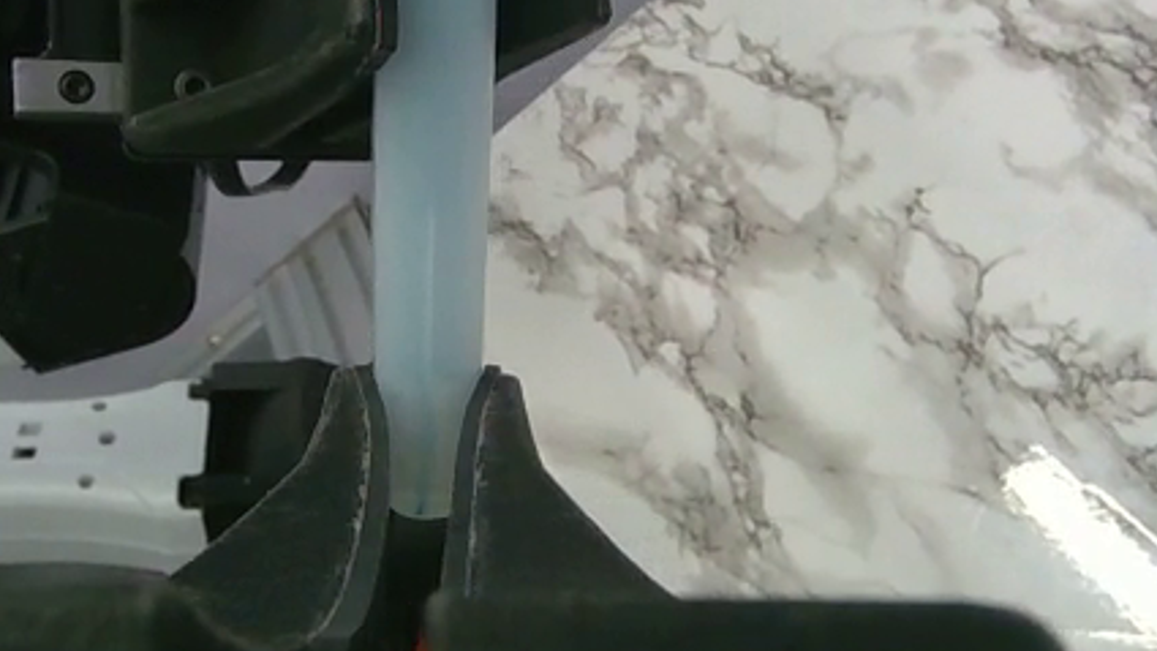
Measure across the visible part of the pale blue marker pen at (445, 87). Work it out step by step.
Real size: about 1.4 cm
Edges: (377, 85), (491, 89)
Size in pixels = sqrt((491 - 377)^2 + (89 - 85)^2) = 114 px
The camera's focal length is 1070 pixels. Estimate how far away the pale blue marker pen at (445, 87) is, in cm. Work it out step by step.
Distance = focal length * real size / size in pixels = 1070 * 1.4 / 114 = 13.1 cm
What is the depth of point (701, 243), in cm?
52.5
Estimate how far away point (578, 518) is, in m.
0.09
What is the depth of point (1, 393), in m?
0.70
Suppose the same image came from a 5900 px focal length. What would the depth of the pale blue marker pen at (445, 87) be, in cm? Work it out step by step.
Distance = focal length * real size / size in pixels = 5900 * 1.4 / 114 = 72.5 cm
